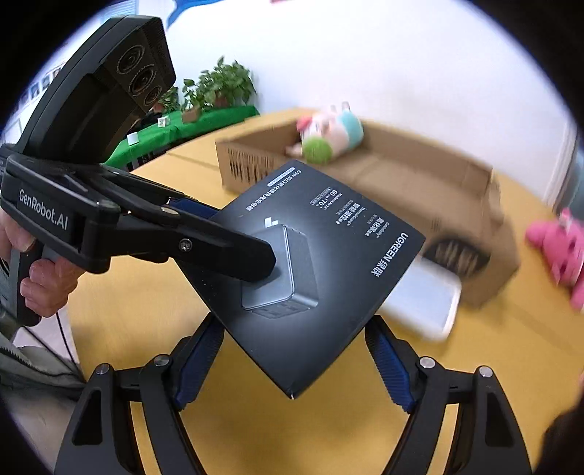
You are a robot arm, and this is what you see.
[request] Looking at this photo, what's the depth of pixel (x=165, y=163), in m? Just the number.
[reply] 0.527
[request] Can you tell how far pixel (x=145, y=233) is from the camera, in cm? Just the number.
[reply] 7.0
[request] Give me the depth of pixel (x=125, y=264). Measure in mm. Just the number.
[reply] 259
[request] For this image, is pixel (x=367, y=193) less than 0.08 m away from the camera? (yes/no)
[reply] no
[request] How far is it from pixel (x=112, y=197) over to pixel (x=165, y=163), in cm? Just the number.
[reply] 58.7
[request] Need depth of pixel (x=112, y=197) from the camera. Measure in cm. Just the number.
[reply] 6.8
